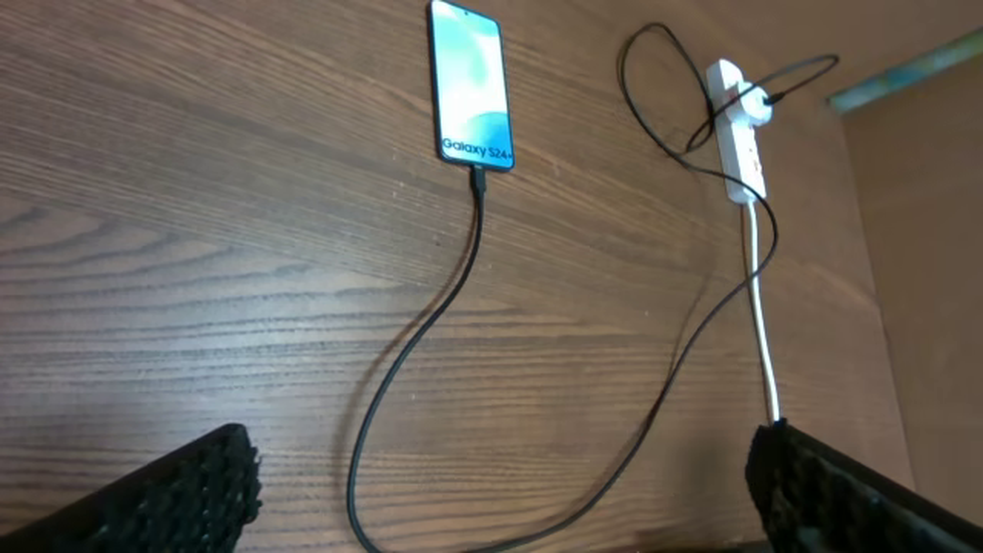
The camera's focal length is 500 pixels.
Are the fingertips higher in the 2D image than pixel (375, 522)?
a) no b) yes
b
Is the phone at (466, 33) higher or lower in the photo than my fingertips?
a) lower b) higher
b
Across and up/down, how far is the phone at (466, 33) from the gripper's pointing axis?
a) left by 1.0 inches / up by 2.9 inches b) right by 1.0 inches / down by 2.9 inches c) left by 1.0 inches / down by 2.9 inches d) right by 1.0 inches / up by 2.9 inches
a
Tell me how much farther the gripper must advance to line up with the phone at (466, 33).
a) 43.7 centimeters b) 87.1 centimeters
a
